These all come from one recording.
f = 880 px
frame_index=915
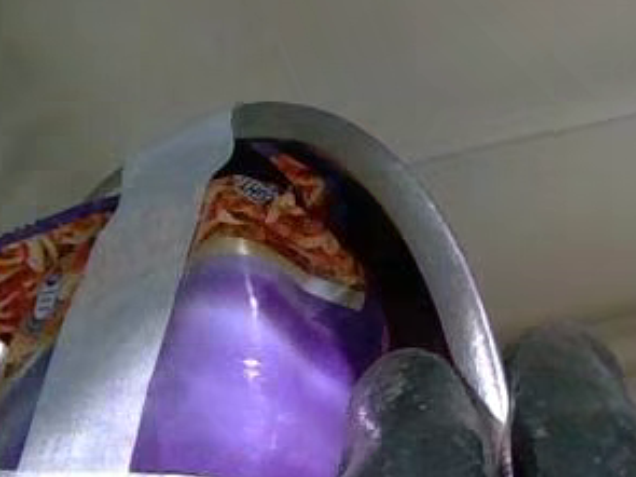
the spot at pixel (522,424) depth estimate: 3.1 inches
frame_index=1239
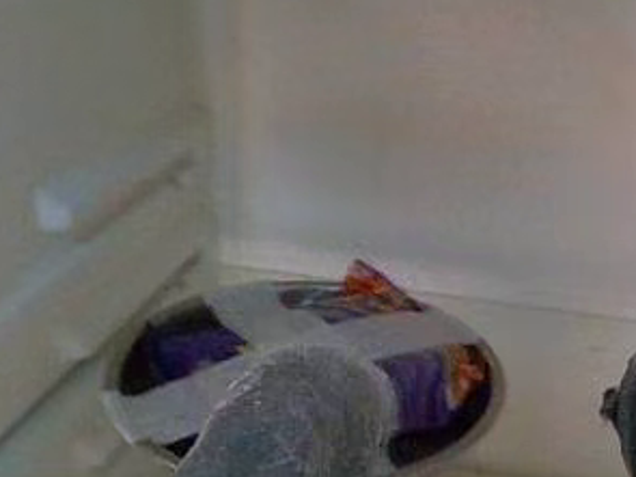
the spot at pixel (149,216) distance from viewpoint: 16.8 inches
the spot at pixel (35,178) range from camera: 13.3 inches
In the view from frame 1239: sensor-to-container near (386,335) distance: 14.3 inches
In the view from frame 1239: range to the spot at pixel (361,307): 15.2 inches
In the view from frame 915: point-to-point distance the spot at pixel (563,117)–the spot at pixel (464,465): 14.0 inches
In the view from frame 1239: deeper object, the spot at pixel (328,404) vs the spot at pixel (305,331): The spot at pixel (305,331)
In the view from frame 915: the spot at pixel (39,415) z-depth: 4.9 inches
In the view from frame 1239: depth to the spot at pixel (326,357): 3.7 inches
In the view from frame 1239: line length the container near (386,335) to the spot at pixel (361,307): 1.1 inches
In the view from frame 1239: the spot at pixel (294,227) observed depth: 20.1 inches
